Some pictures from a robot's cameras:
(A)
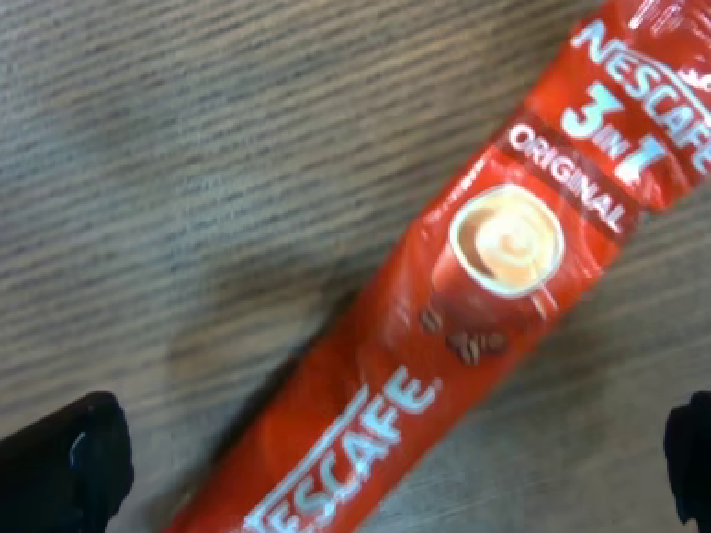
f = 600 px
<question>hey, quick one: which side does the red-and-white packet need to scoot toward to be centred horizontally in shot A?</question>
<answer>Left.</answer>
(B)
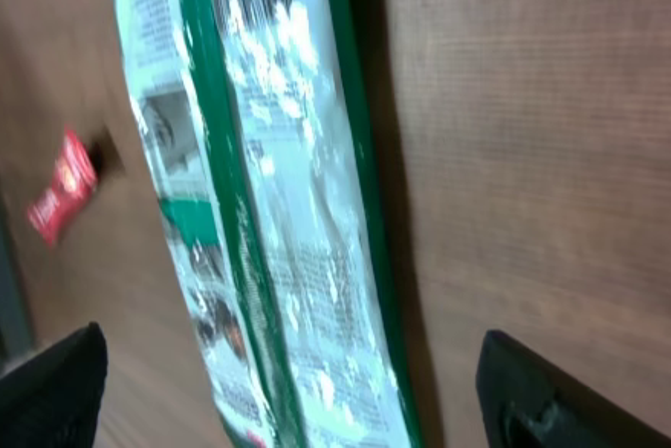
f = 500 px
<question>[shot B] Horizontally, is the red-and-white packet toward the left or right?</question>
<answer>Left.</answer>
